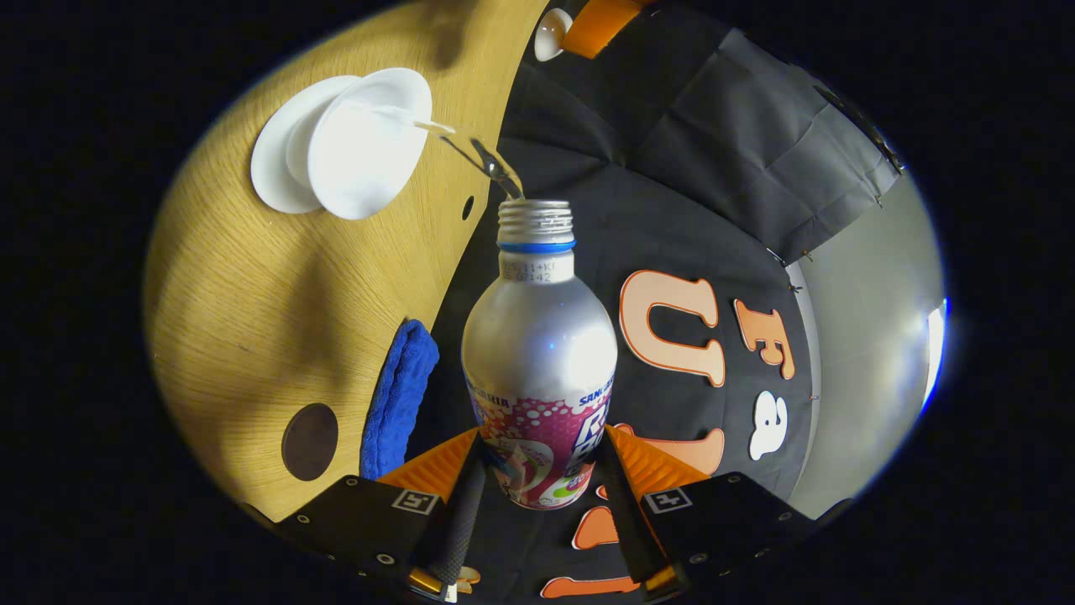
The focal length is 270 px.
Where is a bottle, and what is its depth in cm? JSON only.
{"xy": [539, 333], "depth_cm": 7.7}
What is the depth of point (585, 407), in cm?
8.6
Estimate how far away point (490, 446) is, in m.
0.103
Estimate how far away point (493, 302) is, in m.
0.085
